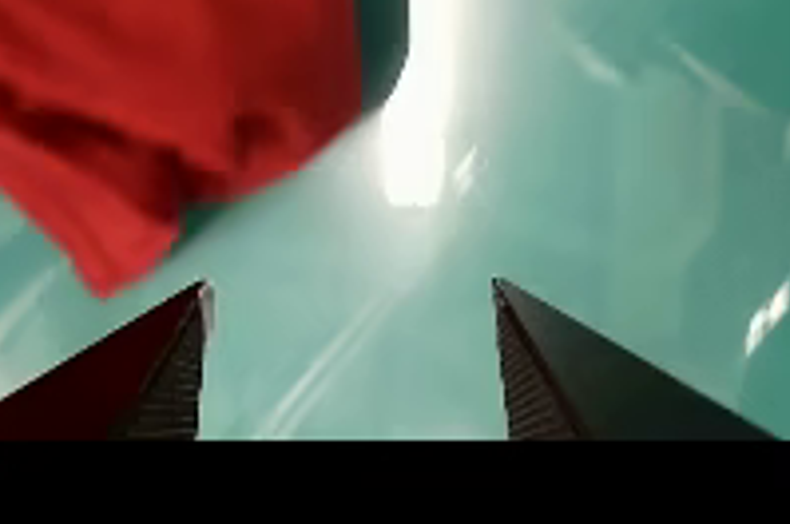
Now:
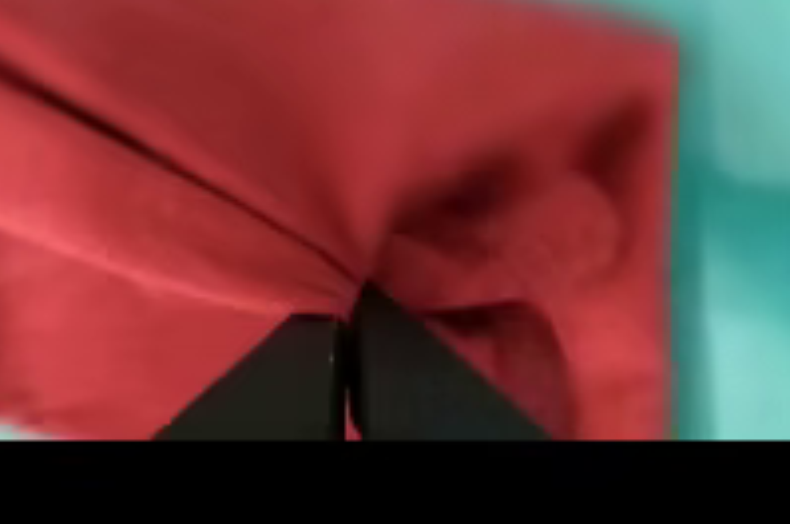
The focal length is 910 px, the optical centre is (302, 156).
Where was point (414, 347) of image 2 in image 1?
on the gripper
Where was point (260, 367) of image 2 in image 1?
on the gripper
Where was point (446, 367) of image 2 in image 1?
on the gripper
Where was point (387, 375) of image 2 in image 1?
on the gripper
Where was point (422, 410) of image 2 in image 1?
on the gripper
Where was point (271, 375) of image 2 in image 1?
on the gripper
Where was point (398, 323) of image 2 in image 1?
on the gripper
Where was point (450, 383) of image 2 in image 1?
on the gripper
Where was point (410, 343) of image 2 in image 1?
on the gripper
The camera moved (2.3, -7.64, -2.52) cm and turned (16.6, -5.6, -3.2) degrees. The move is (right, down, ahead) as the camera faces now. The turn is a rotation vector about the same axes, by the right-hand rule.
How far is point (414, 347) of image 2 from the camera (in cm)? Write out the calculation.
In image 1: it moves with the camera, so can't triangulate
Estimated depth ≈ 13.3 cm
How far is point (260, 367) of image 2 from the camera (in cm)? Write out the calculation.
In image 1: it moves with the camera, so can't triangulate
Estimated depth ≈ 12.8 cm
